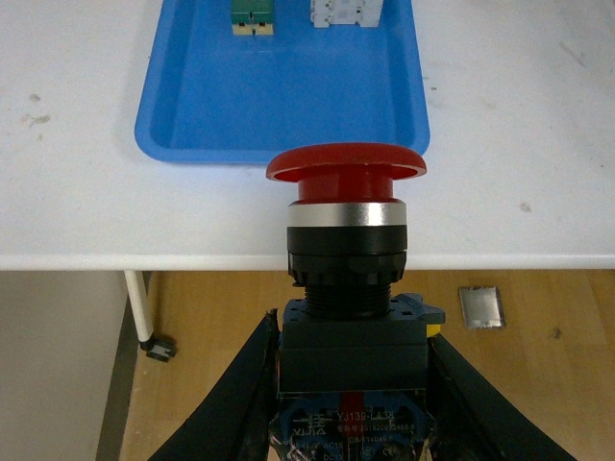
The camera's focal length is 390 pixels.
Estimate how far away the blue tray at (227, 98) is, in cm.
37.2
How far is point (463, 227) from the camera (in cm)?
34.4
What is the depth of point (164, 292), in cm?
107.9
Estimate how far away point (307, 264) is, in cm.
8.4
